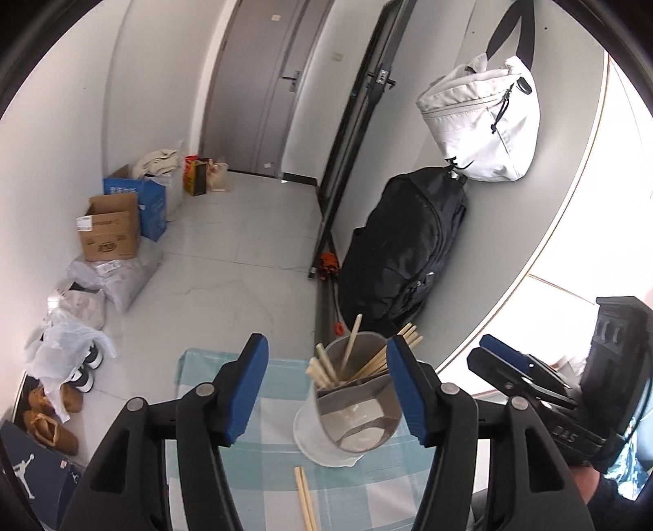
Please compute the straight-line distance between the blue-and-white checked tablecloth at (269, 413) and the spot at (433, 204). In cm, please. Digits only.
46.9
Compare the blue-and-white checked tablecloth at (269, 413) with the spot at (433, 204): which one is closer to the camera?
blue-and-white checked tablecloth at (269, 413)
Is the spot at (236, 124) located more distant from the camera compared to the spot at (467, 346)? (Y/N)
Y.
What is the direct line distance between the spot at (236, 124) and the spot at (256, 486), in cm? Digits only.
244.4
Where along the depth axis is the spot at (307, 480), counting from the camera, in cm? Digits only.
25.1
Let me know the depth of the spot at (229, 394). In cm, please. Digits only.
7.7
